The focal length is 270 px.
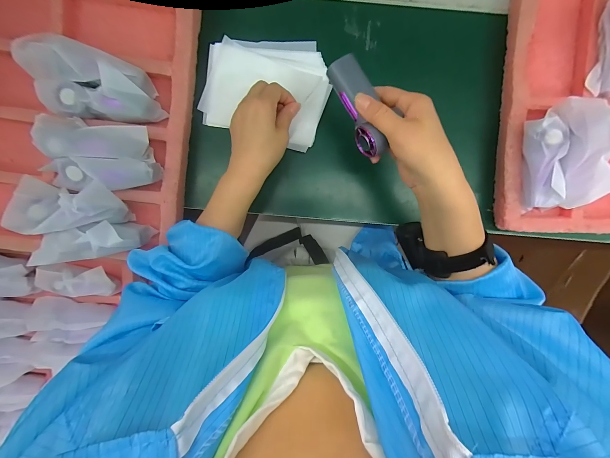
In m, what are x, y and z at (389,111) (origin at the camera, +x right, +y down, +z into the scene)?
(0.080, -0.111, 0.256)

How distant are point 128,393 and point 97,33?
1.387 ft

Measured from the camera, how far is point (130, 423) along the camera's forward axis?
6.44 inches

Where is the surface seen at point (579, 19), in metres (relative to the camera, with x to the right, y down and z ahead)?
(0.355, -0.271, 0.351)

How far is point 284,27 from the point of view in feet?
1.191

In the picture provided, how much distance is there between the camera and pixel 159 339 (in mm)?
212

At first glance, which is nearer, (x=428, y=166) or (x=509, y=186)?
(x=428, y=166)

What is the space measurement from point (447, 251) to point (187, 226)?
294 millimetres

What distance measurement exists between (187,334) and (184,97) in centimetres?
29.5

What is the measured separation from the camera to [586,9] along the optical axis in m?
0.346

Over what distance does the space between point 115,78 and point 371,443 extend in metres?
0.420

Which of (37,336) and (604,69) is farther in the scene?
(37,336)

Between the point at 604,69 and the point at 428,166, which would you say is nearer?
the point at 428,166

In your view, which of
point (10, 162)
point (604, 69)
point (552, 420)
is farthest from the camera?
point (10, 162)

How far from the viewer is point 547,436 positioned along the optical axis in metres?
0.134

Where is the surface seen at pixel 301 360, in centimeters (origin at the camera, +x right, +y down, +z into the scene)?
(-0.3, 10.3, 20.8)

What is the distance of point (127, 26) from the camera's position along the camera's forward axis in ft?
1.154

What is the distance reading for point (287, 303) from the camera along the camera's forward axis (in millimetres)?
245

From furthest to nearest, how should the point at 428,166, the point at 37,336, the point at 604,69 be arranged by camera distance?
the point at 37,336, the point at 604,69, the point at 428,166

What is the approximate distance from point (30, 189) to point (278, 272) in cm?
31.0

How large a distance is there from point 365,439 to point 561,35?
0.522m

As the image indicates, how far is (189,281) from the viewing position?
1.006 feet

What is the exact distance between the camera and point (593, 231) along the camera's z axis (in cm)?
36.0
